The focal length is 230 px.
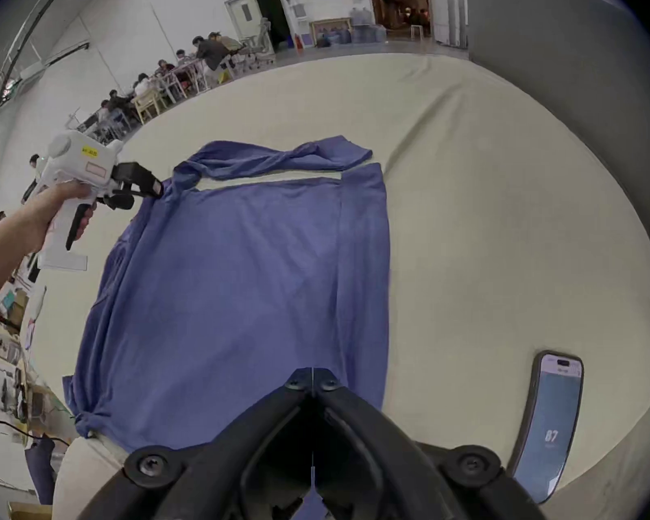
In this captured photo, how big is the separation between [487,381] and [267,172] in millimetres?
403

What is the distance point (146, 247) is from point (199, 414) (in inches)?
10.97

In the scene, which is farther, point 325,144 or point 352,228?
point 325,144

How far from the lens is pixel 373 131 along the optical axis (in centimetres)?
37.6

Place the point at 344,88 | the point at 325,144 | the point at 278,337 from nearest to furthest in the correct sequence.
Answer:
the point at 278,337 < the point at 325,144 < the point at 344,88

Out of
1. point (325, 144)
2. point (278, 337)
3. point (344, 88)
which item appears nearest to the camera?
point (278, 337)

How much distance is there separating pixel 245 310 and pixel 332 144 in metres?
0.30

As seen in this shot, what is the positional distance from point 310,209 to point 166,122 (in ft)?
3.69

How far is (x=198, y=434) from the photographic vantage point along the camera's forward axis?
0.16 metres

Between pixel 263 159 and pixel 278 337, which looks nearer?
pixel 278 337

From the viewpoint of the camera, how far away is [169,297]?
255 mm

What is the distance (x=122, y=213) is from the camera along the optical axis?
1.378ft

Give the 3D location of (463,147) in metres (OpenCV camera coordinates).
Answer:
(0.241, -0.194, 0.324)

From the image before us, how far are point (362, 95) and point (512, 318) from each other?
571 millimetres

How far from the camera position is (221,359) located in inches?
7.97

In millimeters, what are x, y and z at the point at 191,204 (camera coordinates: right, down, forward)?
(-230, -99, 351)

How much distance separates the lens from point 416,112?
1.330 feet

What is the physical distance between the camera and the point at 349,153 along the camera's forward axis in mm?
339

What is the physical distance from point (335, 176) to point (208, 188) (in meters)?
0.23

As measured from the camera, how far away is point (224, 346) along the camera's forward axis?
210 mm

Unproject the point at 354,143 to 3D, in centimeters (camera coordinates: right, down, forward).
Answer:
(5.1, -19.4, 35.4)

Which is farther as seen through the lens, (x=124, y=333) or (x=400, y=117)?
(x=400, y=117)

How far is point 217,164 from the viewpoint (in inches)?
15.58
